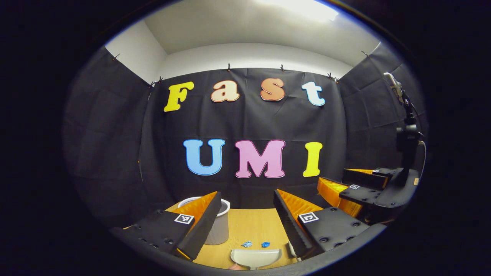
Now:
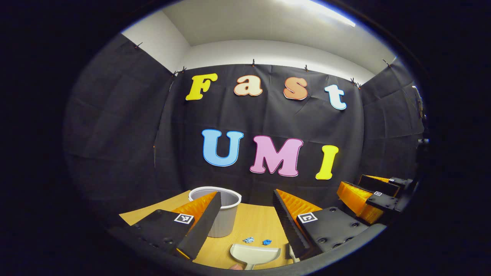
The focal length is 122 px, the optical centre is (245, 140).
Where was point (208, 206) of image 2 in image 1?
on the gripper
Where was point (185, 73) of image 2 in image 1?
[161, 83]
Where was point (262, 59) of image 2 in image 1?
[238, 62]
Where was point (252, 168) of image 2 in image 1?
[238, 174]
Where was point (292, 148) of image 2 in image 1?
[275, 150]
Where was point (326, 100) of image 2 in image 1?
[304, 98]
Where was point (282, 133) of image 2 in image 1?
[263, 135]
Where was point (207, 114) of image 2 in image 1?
[187, 124]
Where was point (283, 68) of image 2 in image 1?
[259, 70]
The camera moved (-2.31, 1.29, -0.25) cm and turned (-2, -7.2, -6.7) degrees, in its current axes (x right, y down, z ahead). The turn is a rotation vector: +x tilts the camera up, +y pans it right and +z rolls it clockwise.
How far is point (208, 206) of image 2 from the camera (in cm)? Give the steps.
In image 1: it moves with the camera, so can't triangulate
Depth by eye ≈ 10.0 cm
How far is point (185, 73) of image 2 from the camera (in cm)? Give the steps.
In image 1: (161, 83)
Lens distortion: too large to triangulate
Depth by eye ≈ 106.6 cm
